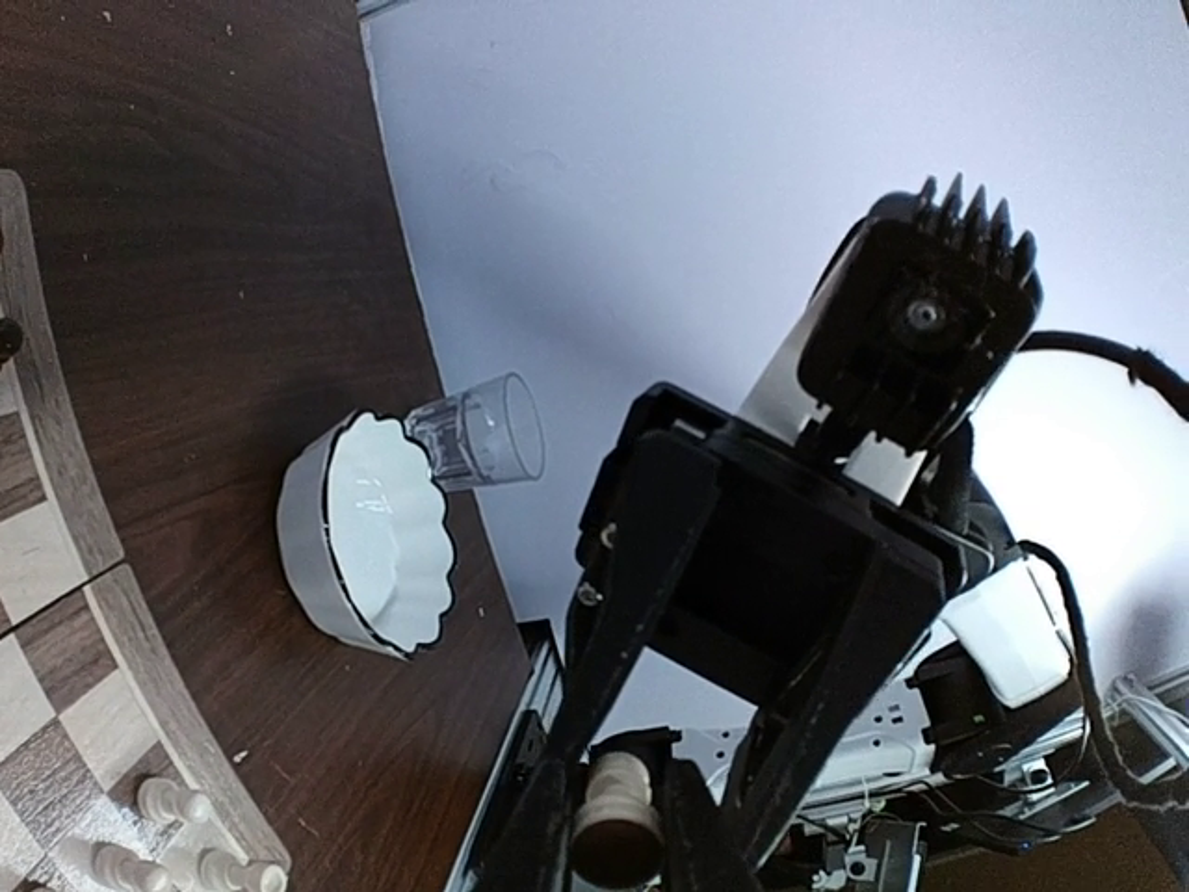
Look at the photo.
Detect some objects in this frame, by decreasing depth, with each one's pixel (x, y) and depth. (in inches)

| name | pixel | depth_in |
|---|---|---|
| clear plastic cup | [491, 432] | 17.0 |
| white bowl | [366, 550] | 14.3 |

